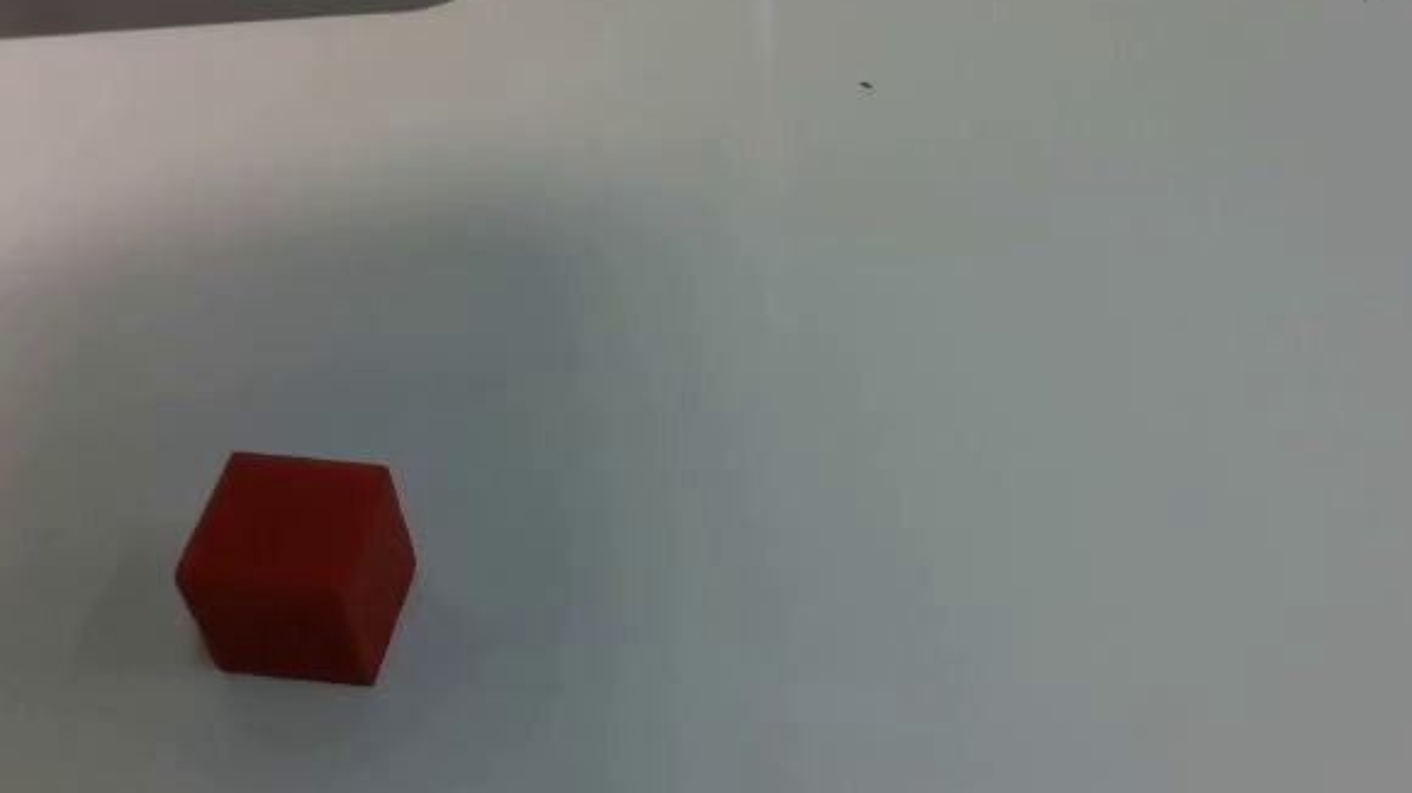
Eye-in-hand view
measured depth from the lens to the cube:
42.1 centimeters
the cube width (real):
7.3 centimeters
